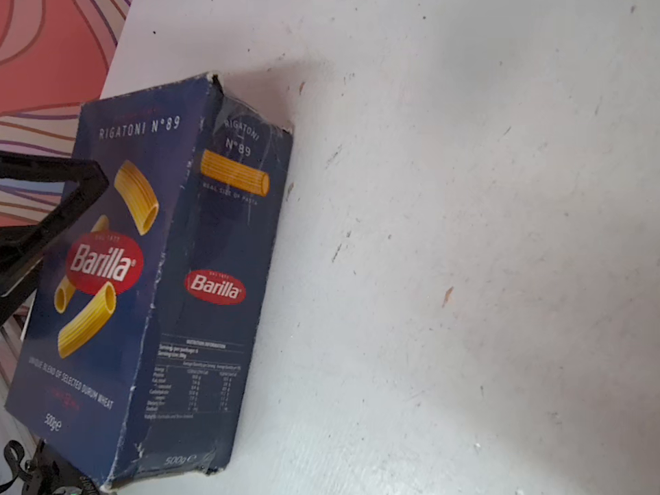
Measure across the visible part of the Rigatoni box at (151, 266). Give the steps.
Actual size ≈ 19.6 cm
Endpoints: (107, 486), (190, 79)
Size in pixels = sqrt((190 - 107)^2 + (486 - 79)^2) = 415 px
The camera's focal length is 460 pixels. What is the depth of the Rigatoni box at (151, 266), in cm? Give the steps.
Distance = focal length * actual size / size in pixels = 460 * 19.6 / 415 = 21.7 cm
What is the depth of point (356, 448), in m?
0.219
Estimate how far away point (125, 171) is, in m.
0.271
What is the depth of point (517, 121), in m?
0.198
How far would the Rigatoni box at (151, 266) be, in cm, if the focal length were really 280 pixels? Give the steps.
Distance = focal length * actual size / size in pixels = 280 * 19.6 / 415 = 13.2 cm
